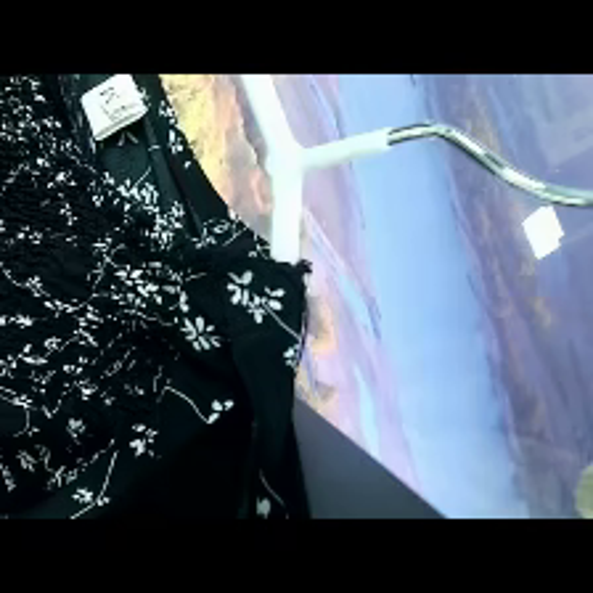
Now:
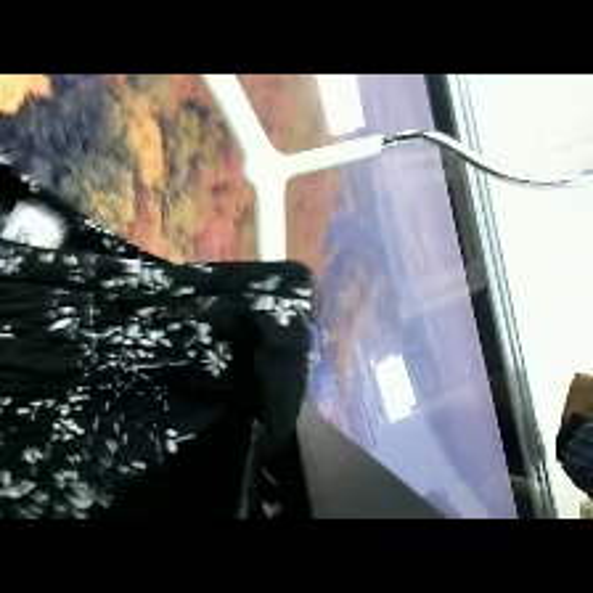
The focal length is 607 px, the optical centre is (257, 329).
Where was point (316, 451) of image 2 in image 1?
on the gripper
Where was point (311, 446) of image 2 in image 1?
on the gripper
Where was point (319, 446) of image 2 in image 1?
on the gripper
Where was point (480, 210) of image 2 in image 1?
out of view
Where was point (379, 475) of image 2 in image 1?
on the gripper
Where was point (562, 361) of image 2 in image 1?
out of view
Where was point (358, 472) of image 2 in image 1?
on the gripper
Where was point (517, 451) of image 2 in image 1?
out of view
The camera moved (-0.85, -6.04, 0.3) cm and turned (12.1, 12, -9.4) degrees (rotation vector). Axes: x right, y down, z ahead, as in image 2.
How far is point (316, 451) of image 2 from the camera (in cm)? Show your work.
Match in image 1: it moves with the camera, so can't triangulate
Depth by eye ≈ 15.6 cm
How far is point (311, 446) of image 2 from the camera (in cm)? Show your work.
Match in image 1: it moves with the camera, so can't triangulate
Depth by eye ≈ 15.9 cm
